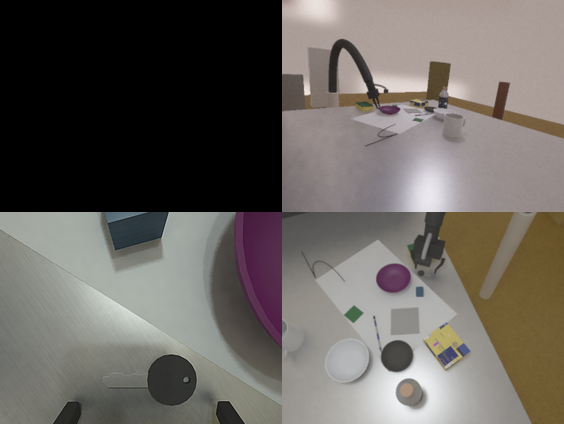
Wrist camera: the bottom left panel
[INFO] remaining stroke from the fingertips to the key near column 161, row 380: 0.008 meters
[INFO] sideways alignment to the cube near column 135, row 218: 0.006 meters to the left
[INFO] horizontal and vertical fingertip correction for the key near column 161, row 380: 0.007 meters to the right; 0.012 meters up
